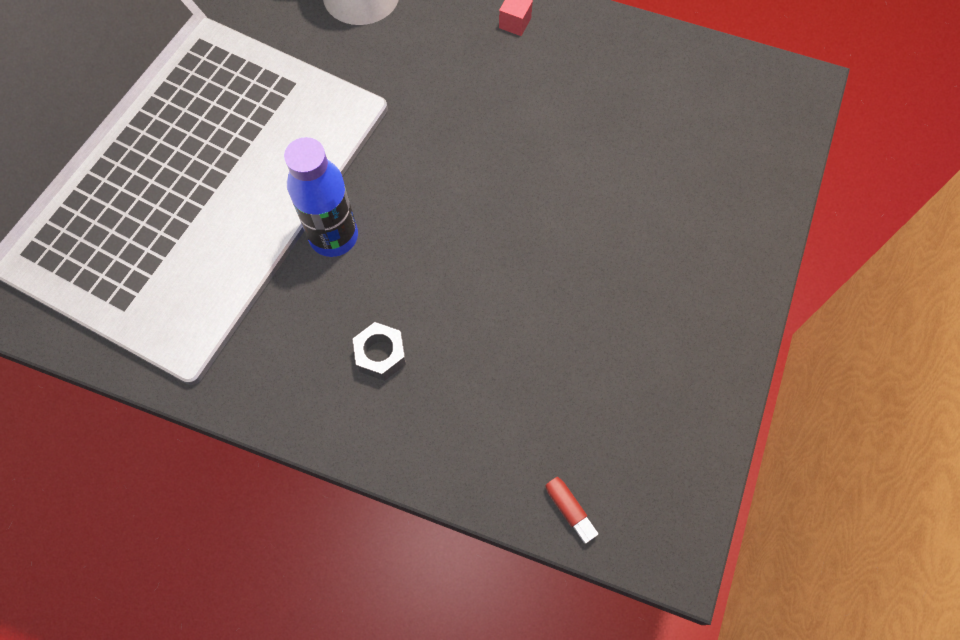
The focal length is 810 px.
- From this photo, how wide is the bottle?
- 0.042 m
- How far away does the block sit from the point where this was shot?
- 0.778 m
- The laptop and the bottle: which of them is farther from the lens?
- the laptop
